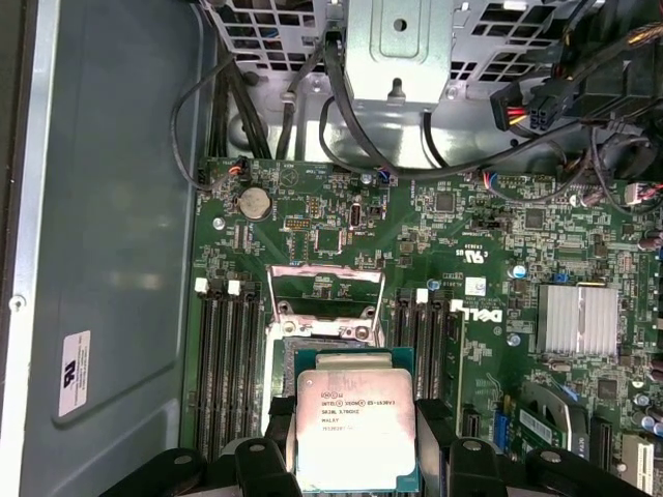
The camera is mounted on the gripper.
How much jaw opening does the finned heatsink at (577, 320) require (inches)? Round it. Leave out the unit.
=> 2
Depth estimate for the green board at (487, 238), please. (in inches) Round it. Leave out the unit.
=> 10
